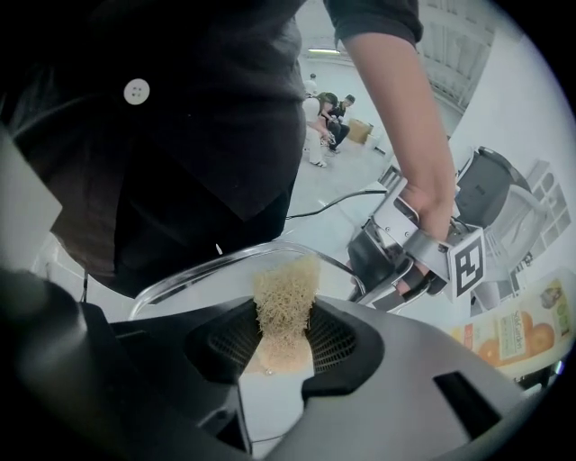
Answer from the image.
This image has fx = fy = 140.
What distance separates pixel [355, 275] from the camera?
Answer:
0.161 m
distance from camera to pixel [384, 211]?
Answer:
0.127 m
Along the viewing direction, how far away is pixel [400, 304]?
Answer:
0.106 m
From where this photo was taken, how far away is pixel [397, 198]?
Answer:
0.121 m
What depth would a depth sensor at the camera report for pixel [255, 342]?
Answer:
0.087 m
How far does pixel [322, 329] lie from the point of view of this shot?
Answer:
0.077 m
